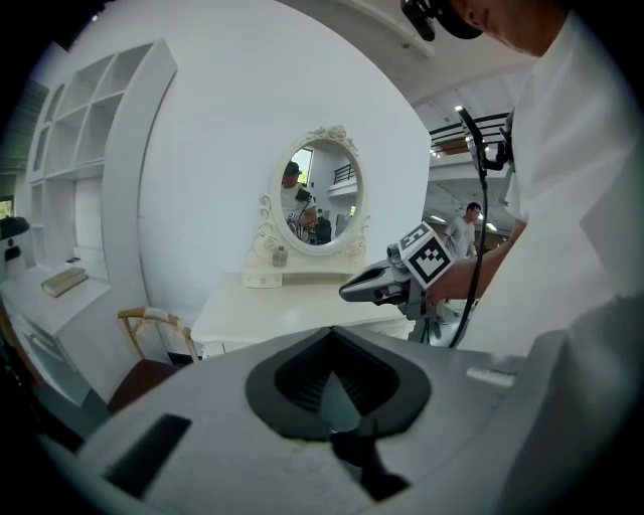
[request] How much distance separates the camera from the bottle at (279,259) in millimeters? Number only.
[reply] 667
[request] Give me the depth of point (304,232). Report lengths in millimeters. Number only.
[reply] 745
[request] which of point (257,296) and point (186,289) does the camera see from farther away
[reply] point (186,289)
[request] Along the viewing direction, how far away is point (338,186) in millimeters? Number only.
[reply] 754
[request] Depth-wise, which is further back, point (197,221) or point (418,310)?
[reply] point (197,221)
[request] How far is the bottle at (279,259) to point (418,310) in millimeters? Number only.
[reply] 571
